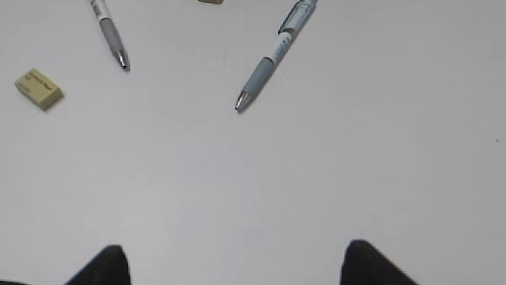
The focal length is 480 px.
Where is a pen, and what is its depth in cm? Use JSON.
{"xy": [303, 9], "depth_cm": 42.6}
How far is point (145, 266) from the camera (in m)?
0.331
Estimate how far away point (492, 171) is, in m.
0.359
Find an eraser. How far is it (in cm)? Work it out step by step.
Pixel: (34, 84)
Opposite edges: (23, 75), (55, 102)
Size in the image = sqrt((55 - 23)**2 + (102 - 75)**2) = 42 px
Actual size ~ 3.4 cm
Distance from the camera = focal length * actual size / size in the image = 480 * 3.4 / 42 = 38.9 cm
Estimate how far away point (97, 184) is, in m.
0.360
